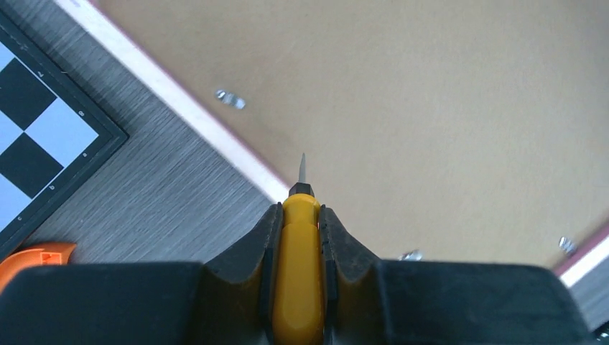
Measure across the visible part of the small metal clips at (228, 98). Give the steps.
True span ≈ 2.3 cm
Edges: (216, 93), (245, 105)
Apparent span = √((245 - 216)² + (105 - 93)²) = 31 px
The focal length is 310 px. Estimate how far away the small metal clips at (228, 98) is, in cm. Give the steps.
Distance = focal length × true span / apparent span = 310 × 2.3 / 31 = 23.0 cm
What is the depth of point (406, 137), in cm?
24.4
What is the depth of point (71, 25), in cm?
22.2
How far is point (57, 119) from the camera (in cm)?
21.5
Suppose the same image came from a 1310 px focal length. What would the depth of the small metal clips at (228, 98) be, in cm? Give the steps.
Distance = focal length × true span / apparent span = 1310 × 2.3 / 31 = 97.2 cm
